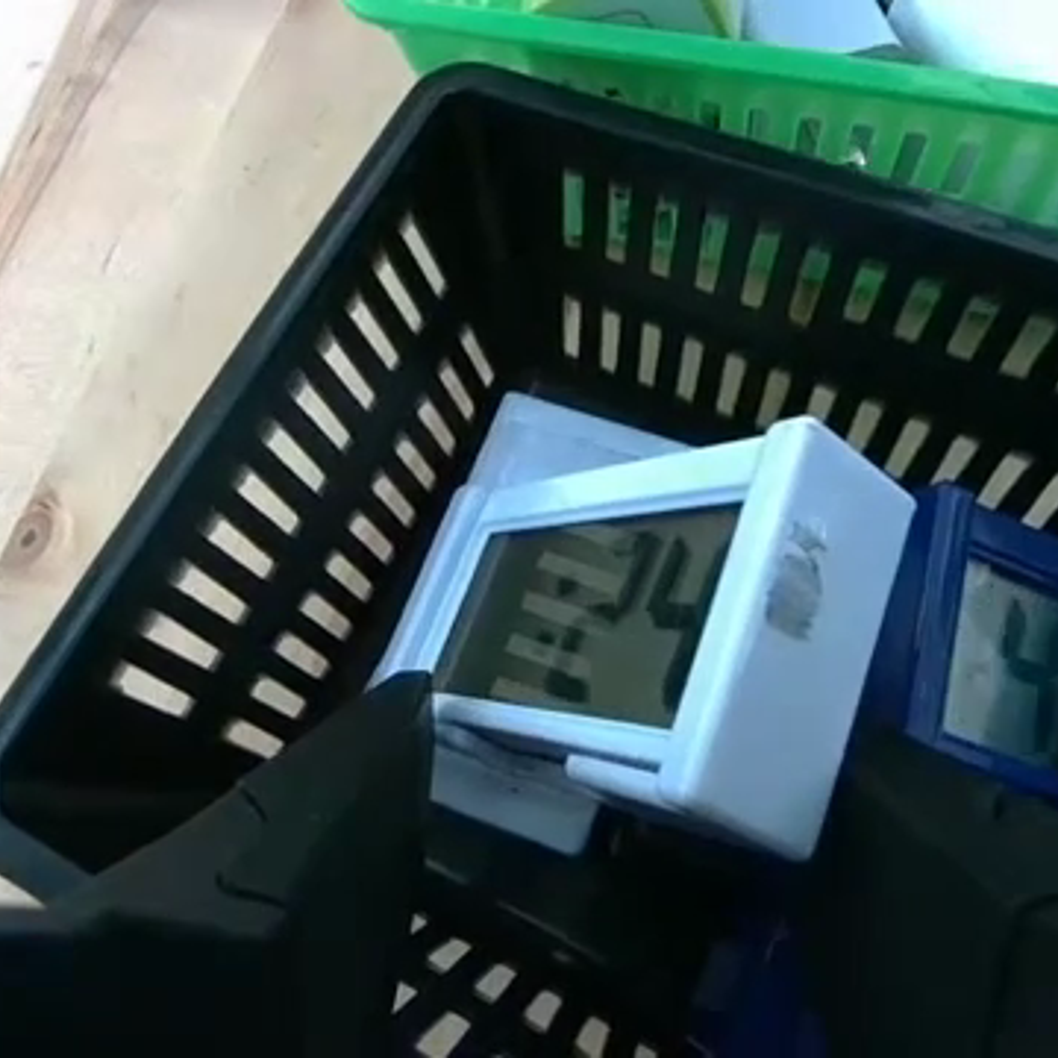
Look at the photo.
1. Depth check: which is nearer the camera, the black basket or the white-framed digital clock at (645, 621)?
The white-framed digital clock.
2. Estimate the white-framed digital clock at (645, 621)'s real width, not how big it looks in the image. No need to be exact.
Approximately 4 cm.
3. Taking depth into account, what's the distance between the white-framed digital clock at (645, 621) and the black basket at (571, 251)? No need to be exact.
Approximately 7 cm.
